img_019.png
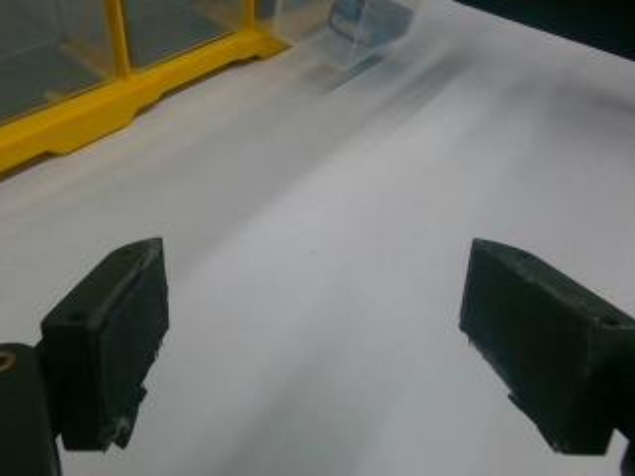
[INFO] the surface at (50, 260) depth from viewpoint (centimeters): 20.1
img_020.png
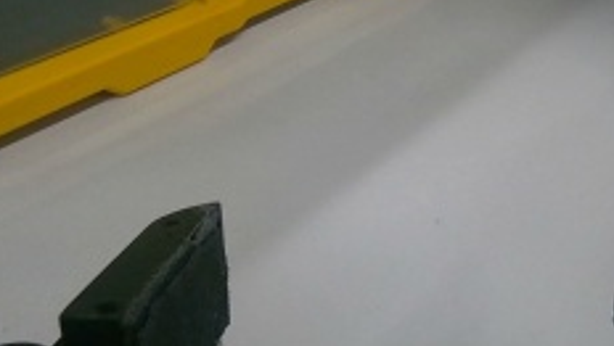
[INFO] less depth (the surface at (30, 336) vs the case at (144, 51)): surface at (30, 336)
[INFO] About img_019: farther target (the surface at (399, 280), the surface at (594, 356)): surface at (399, 280)
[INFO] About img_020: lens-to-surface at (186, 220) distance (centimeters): 9.3
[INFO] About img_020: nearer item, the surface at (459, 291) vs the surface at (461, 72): surface at (459, 291)
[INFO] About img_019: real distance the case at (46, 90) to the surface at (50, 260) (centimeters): 10.3
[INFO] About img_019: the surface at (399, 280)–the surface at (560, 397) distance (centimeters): 15.8
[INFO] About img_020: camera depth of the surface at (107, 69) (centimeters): 27.8
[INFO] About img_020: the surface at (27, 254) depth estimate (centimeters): 22.6
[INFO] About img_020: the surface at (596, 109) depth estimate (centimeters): 30.3
